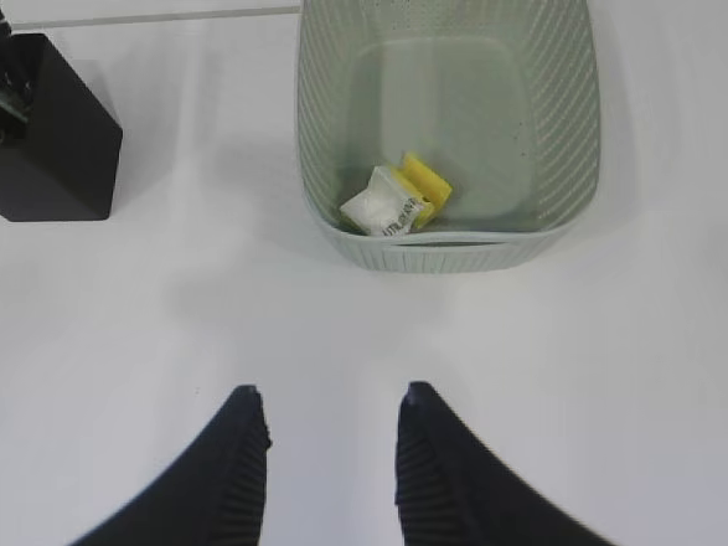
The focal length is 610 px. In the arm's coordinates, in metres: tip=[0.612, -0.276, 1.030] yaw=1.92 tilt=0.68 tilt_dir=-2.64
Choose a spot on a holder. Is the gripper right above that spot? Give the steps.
Holder: pixel (53, 174)
Going straight down, the gripper lands at: (371, 416)
Gap right in the image ≈ -0.179 m
Gap up in the image ≈ 0.140 m
Image right, in the arm's axes = (cos(yaw), sin(yaw)) = (cos(1.92), sin(1.92)) = (-0.342, 0.940)
Image up, in the arm's axes = (-sin(yaw), cos(yaw)) = (-0.940, -0.342)
Move = gap right · image right + gap up · image up = -0.179 · (-0.342, 0.940) + 0.140 · (-0.940, -0.342) = (-0.070, -0.216) m
New position = tip + move = (0.612, -0.276) + (-0.070, -0.216) = (0.542, -0.492) m
Distance to move = √((-0.070)² + (-0.216)²) = 0.227 m
Lined up (within 0.02 m)? 0.227 ≥ 0.02, so no
